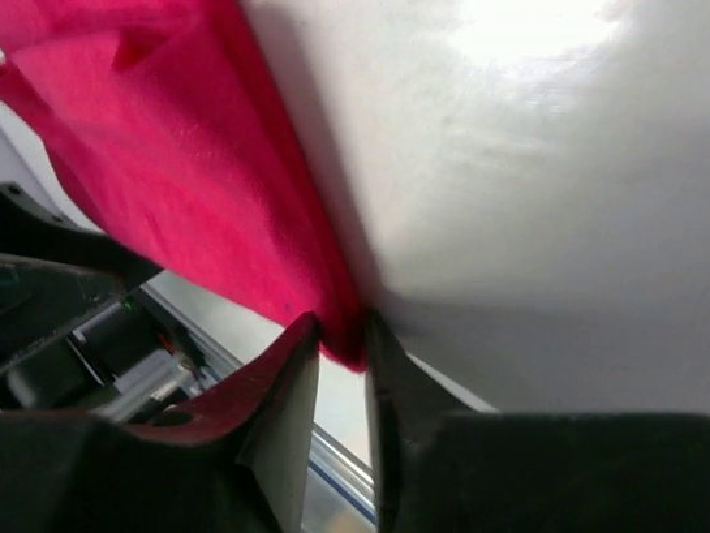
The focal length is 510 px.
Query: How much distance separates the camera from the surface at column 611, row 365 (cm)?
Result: 8.9 centimetres.
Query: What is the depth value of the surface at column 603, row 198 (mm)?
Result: 70 millimetres.
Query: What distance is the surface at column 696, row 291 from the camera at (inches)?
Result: 2.7 inches.
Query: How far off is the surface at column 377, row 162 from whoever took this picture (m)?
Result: 0.103 metres.
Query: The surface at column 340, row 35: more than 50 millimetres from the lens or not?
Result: Yes.
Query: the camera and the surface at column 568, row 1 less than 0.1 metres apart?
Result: Yes.
